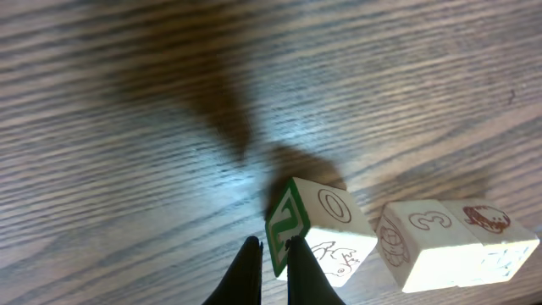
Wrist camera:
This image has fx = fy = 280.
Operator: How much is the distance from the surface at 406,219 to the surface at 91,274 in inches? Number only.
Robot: 5.8
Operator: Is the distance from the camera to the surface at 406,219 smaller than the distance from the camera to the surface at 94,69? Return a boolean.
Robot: false
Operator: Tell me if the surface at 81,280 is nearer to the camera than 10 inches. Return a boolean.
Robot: true
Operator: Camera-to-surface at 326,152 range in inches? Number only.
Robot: 4.5
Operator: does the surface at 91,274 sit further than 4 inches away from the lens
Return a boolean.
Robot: true
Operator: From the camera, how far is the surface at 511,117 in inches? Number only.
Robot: 4.7
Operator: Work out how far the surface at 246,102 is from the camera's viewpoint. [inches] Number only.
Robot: 3.8
